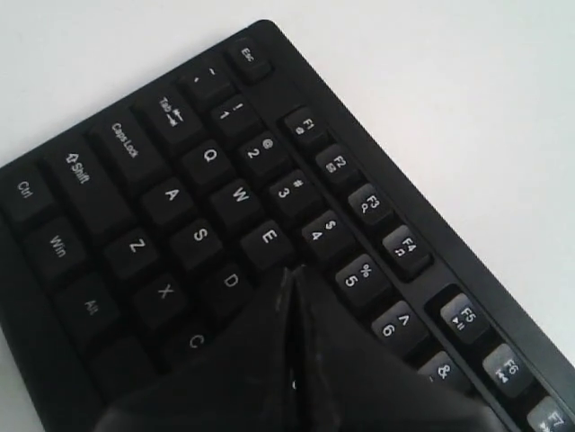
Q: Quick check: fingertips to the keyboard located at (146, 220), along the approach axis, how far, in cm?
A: It's 4.0 cm.
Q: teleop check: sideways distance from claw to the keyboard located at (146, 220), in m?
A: For the keyboard located at (146, 220): 0.049 m left.
